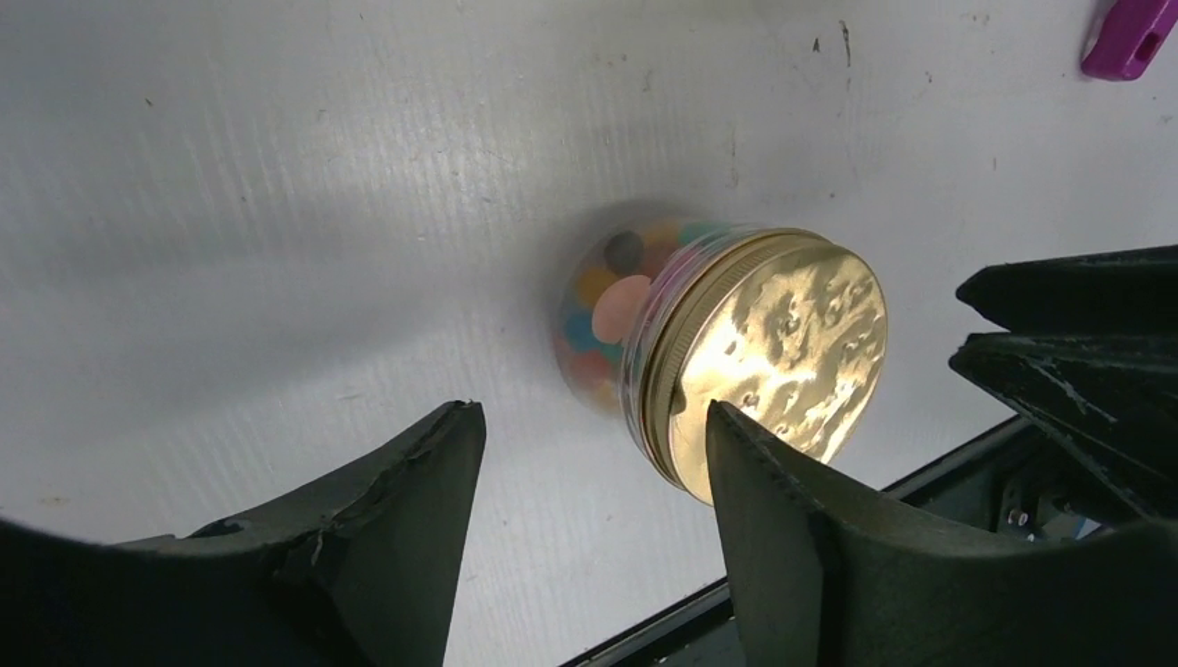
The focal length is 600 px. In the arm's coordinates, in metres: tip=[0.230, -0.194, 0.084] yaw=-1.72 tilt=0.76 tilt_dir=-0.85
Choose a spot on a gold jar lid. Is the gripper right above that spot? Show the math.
Gold jar lid: at (771, 346)
Going straight down, the gripper lands at: (504, 346)
Error right in the image ≈ 0.048 m
Error up in the image ≈ 0.012 m
Image right, in the arm's axes = (cos(yaw), sin(yaw)) = (cos(-1.72), sin(-1.72)) = (-0.149, -0.989)
Image up, in the arm's axes = (-sin(yaw), cos(yaw)) = (0.989, -0.149)
Move = error right · image right + error up · image up = 0.048 · (-0.149, -0.989) + 0.012 · (0.989, -0.149) = (0.005, -0.049) m
New position = tip + move = (0.230, -0.194) + (0.005, -0.049) = (0.235, -0.243) m
Length of the move = √(0.005² + (-0.049)²) = 0.049 m
Lined up (within 0.02 m)? 0.049 ≥ 0.02, so no
